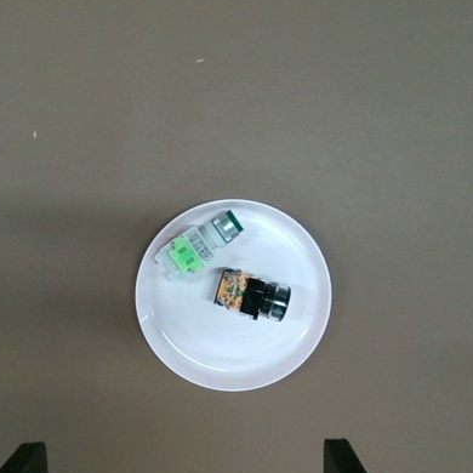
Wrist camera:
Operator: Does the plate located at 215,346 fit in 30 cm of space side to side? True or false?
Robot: True
